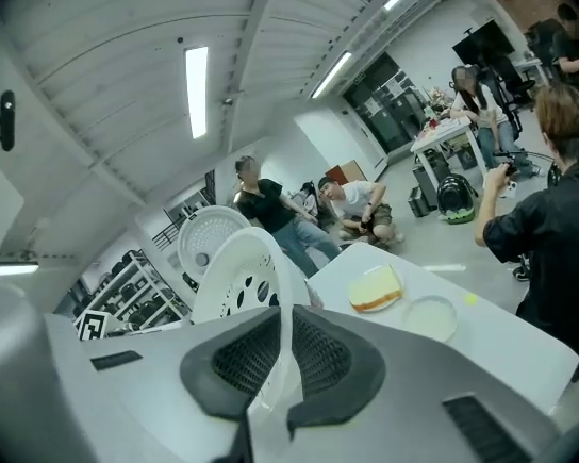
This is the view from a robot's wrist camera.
depth to the yellow sponge (cm): 36
depth reading for the point at (387, 180) (cm): 322
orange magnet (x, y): Not found.
distance between the point at (348, 304) and the point at (367, 141) (cm): 465
